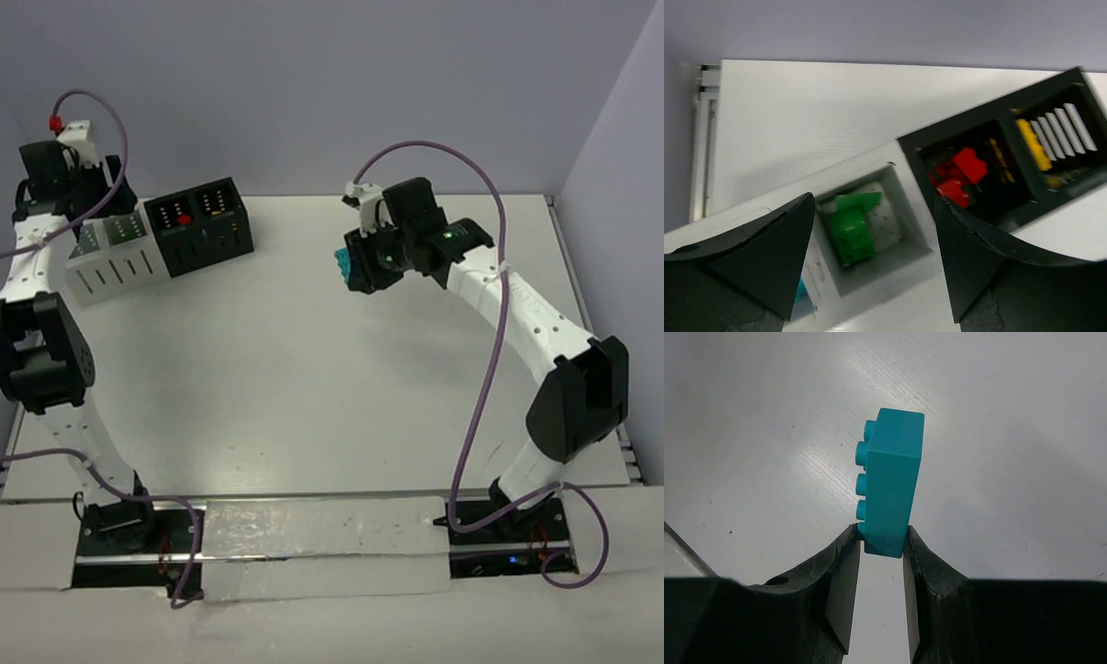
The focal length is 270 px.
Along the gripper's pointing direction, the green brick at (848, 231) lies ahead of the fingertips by three centimetres.
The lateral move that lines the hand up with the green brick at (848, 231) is three centimetres to the left.
